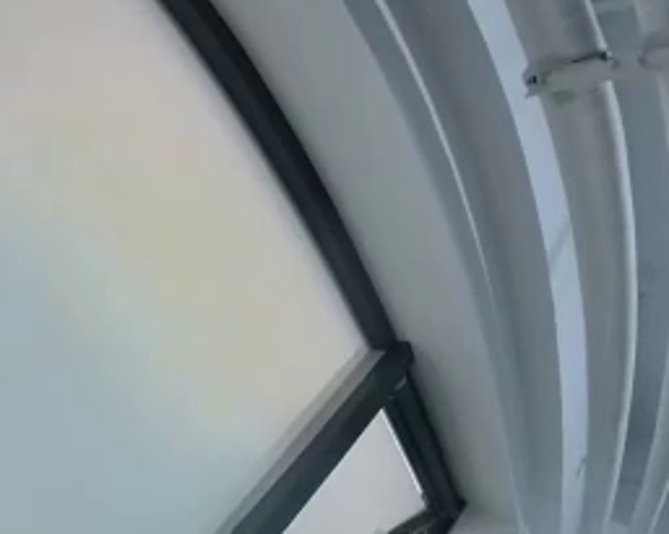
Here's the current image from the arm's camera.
Point 214,79 appears at a camera distance of 89.5 cm.
For point 373,397 versus point 48,209, closer to the camera is point 48,209.
The range from the camera to point 95,261 is 68.1 cm.
Judging by eye, point 248,347 is 90.9 cm from the camera.
Measured from the camera, the farther of point 230,350 and point 378,69 is point 230,350.
Taking depth into account, point 214,79 and point 230,350 are 61.9 cm apart.
